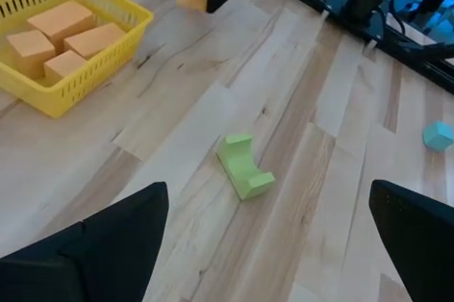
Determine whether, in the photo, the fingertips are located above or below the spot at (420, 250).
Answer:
above
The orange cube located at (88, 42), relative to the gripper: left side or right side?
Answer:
left
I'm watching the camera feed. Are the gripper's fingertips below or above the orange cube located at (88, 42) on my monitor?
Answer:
below
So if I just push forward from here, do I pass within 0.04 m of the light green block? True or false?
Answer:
false
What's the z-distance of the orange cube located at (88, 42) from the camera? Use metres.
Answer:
0.317 m
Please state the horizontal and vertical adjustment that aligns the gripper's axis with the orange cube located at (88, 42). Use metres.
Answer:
left by 0.167 m, up by 0.042 m
